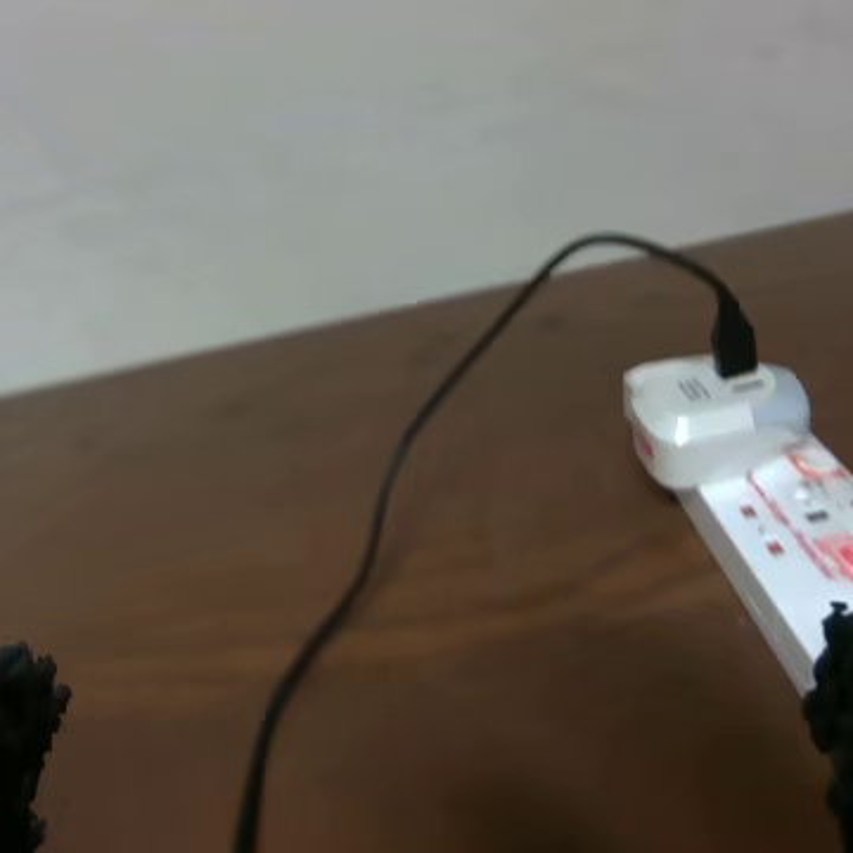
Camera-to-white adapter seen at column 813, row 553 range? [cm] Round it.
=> 29 cm
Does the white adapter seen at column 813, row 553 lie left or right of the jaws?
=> right
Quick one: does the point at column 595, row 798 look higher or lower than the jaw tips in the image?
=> lower
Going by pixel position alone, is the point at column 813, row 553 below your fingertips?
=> no
